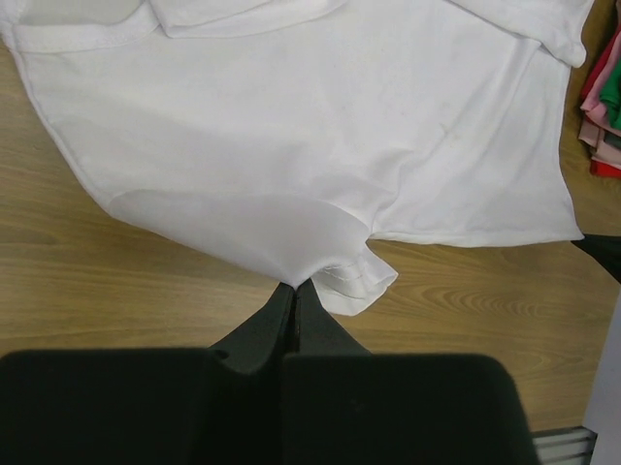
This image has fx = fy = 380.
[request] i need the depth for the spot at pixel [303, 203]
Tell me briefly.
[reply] Somewhere near 31.4 cm.
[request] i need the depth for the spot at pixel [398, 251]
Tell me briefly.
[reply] Somewhere near 38.8 cm.
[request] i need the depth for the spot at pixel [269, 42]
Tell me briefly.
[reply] Somewhere near 28.8 cm.
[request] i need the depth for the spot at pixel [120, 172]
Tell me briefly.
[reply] Somewhere near 24.9 cm.
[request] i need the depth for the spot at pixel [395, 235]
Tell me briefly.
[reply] Somewhere near 37.2 cm.
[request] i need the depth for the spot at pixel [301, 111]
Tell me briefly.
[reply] Somewhere near 30.9 cm.
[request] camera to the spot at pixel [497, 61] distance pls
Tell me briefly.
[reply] That's 41.8 cm.
